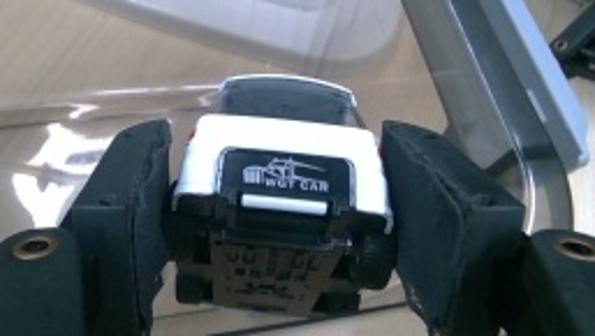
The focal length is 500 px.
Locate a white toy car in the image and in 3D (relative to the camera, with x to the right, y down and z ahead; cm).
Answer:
[281,191], at (-0.3, 0.4, 8.9)

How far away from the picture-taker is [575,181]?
0.27 m

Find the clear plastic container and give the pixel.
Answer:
(464, 33)

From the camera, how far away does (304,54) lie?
26.5 centimetres

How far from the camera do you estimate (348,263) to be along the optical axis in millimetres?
94

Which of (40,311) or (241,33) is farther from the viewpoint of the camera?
(241,33)

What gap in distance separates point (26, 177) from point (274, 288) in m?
0.18

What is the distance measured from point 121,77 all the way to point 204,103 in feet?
0.15

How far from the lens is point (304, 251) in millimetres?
90

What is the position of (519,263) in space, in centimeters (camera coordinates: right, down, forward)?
(3.0, 1.3, 7.5)

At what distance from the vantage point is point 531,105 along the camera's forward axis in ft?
0.40

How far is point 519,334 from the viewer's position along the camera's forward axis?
7.2cm

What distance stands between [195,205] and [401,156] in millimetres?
38

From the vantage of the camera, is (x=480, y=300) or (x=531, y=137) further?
(x=531, y=137)

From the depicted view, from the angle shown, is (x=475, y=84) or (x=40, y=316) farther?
(x=475, y=84)

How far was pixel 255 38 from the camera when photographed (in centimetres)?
26.8

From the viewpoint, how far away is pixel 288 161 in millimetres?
94

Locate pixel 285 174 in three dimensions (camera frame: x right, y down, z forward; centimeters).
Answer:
(-0.2, 0.1, 9.1)

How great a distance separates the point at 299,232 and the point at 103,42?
21.7 centimetres
